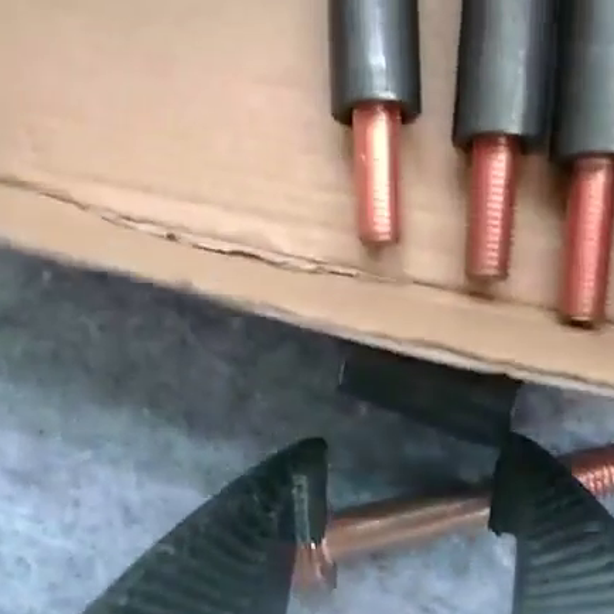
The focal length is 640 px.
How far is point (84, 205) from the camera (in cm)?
14.6
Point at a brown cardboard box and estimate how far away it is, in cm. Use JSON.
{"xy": [154, 140], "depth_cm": 14.3}
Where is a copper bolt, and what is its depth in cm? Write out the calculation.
Pixel: (494, 154)
Endpoints: (489, 282), (495, 135)
Size in pixels = sqrt((495 - 489)^2 + (282 - 135)^2) = 147 px
Physical size: about 2.8 cm
Depth = focal length * physical size / size in pixels = 640 * 2.8 / 147 = 12.2 cm
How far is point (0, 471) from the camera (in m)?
0.158
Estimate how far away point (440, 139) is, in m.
0.135
